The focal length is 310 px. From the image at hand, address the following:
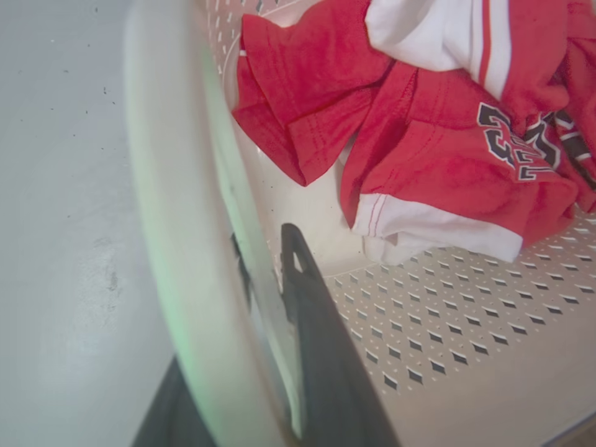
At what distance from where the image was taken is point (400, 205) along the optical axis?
22.5 centimetres

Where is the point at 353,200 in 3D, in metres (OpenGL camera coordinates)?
(0.043, 0.018, -0.241)

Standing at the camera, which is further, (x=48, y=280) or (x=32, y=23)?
(x=48, y=280)

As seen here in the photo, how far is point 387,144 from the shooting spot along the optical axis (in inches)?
8.58

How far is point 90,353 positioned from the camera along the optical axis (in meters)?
0.243

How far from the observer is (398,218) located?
228 mm

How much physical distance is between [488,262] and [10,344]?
433 millimetres

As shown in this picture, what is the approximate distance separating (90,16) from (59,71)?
0.052 m

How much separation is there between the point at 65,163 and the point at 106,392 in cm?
20.3

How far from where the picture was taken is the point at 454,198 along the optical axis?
0.697 feet

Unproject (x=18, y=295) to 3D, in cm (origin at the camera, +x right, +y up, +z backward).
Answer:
(-27.0, -7.0, -26.9)

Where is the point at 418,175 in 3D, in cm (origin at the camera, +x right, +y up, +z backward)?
(8.3, 3.3, -21.5)

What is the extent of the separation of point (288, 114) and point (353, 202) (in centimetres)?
8.4

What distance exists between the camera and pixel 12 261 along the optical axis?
0.863ft

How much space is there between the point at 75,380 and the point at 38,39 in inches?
11.30

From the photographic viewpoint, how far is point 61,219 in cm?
26.4

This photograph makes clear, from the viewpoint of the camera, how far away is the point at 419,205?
0.222 meters

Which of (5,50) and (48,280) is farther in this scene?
(48,280)

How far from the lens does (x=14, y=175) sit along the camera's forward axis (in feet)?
0.802

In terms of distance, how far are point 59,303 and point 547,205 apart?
1.308 ft
